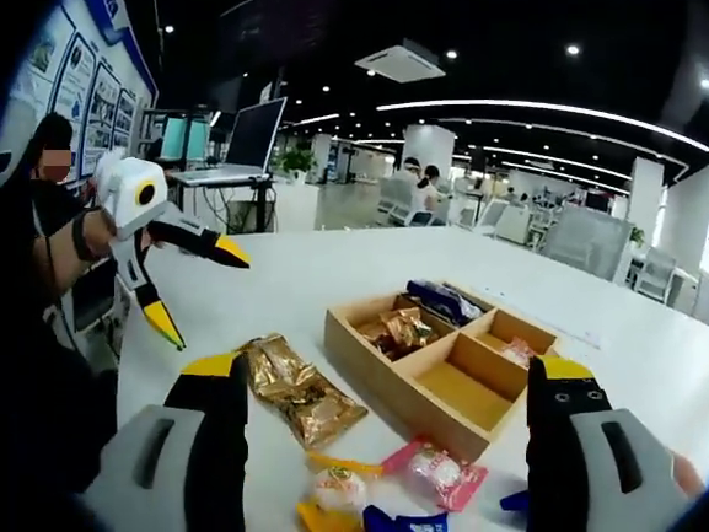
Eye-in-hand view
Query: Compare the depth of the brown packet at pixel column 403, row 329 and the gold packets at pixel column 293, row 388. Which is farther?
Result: The brown packet, I'd say.
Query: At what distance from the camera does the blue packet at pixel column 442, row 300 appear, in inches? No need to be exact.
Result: Looks like 12 in.
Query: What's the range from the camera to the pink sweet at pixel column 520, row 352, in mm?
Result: The camera is 251 mm from the pink sweet at pixel column 520, row 352.
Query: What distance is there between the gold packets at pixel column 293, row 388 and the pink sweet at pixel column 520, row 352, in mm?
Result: They're about 243 mm apart.
